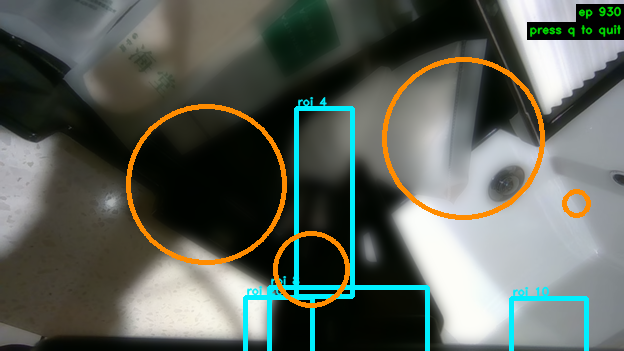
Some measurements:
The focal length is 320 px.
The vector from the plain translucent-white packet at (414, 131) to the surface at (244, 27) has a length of seventy-nine millimetres.
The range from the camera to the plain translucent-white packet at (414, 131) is one hundred thirty-two millimetres.
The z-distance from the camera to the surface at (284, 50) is one hundred thirty-one millimetres.
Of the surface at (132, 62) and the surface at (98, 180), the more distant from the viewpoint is the surface at (98, 180).
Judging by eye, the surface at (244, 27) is one hundred twenty-one millimetres from the camera.
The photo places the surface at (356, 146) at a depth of one hundred twenty-nine millimetres.
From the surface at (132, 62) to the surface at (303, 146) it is seventy-three millimetres.
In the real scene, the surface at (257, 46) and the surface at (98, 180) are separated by one hundred ten millimetres, point to point.
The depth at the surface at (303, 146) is one hundred twenty-seven millimetres.
